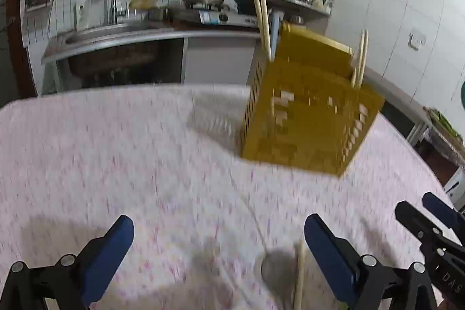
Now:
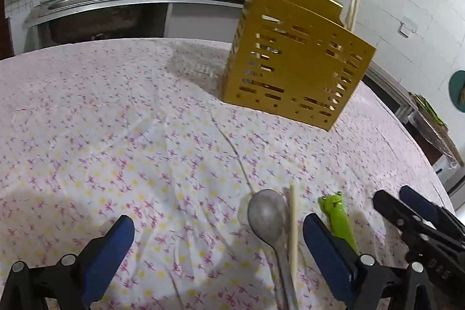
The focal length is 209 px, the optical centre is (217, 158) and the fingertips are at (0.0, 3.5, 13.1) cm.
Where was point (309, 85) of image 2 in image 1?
[321, 139]
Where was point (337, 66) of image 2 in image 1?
[347, 120]
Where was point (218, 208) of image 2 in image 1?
[237, 266]
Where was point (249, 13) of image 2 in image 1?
[263, 80]
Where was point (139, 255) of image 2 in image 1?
[172, 303]
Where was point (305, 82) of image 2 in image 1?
[317, 137]
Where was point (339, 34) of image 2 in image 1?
[348, 90]
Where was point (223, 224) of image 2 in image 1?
[241, 279]
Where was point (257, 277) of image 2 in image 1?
out of view
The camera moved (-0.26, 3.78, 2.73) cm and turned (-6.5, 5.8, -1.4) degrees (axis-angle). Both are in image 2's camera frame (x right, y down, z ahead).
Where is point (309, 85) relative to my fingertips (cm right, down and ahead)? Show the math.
Match in image 1: (321, 139)
Lens distortion: too large to triangulate
Depth by eye ≈ 20.8 cm
Right of the camera ≈ 10.4 cm
Down from the camera ≈ -8.3 cm
Offset = (right, down, depth) - fingertips = (10.4, -8.3, 20.8) - (0.0, 3.5, 13.1) = (10.4, -11.8, 7.7) cm
Between the fingers? no
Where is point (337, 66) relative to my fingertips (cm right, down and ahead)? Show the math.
Match in image 1: (347, 120)
Lens distortion: too large to triangulate
Depth by eye ≈ 18.6 cm
Right of the camera ≈ 13.3 cm
Down from the camera ≈ -10.2 cm
Offset = (right, down, depth) - fingertips = (13.3, -10.2, 18.6) - (0.0, 3.5, 13.1) = (13.3, -13.7, 5.5) cm
Between the fingers? no
